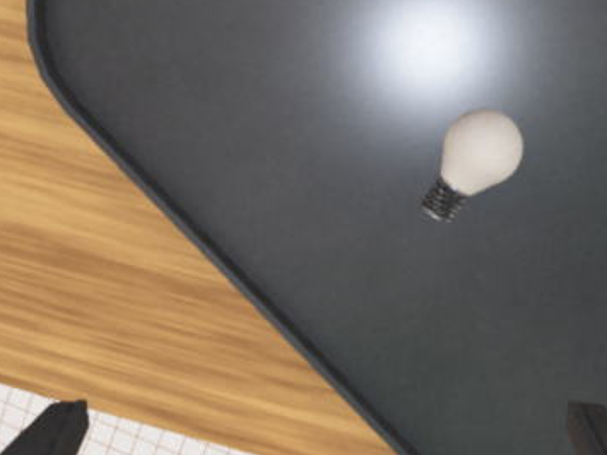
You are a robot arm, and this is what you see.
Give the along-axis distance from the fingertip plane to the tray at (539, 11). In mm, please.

143

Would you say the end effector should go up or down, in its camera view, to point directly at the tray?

up

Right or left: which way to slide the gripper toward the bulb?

right

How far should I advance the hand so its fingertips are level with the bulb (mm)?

114

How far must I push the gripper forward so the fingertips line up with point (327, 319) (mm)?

132

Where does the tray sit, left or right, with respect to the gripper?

right

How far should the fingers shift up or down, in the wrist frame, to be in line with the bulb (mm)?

up 4

